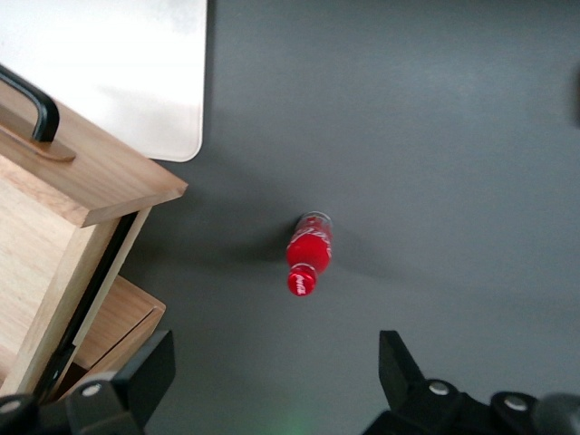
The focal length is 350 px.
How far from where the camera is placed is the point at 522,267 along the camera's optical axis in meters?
0.504

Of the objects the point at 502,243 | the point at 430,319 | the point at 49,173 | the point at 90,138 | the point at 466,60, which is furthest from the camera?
the point at 430,319

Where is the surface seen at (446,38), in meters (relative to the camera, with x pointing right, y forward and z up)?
(0.194, 0.441, 0.229)

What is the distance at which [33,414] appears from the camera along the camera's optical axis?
92 millimetres

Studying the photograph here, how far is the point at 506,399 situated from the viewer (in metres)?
0.089

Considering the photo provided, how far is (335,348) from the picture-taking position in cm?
57.7

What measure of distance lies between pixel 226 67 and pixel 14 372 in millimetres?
415

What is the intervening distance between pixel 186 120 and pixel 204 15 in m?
0.141

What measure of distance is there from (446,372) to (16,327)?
59.3 cm

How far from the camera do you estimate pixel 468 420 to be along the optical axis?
0.090 metres

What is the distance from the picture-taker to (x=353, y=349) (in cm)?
57.3

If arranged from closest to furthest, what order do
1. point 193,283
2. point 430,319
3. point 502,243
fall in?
point 502,243 < point 430,319 < point 193,283

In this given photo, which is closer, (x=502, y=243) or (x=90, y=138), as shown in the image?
(x=90, y=138)

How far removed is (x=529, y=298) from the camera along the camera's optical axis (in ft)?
1.690

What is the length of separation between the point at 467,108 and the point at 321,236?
0.262 m

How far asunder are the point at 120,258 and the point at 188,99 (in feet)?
0.860

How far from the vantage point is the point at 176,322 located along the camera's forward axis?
23.69 inches

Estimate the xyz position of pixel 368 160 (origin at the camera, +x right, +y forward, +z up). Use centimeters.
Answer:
(10.4, 49.2, 8.0)

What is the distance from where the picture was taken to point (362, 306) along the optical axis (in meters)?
0.551

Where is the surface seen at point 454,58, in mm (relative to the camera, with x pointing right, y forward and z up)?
(206, 445, 205)

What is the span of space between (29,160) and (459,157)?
47.4 centimetres

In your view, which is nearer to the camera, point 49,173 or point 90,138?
point 49,173

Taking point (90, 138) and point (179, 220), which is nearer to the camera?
point (90, 138)
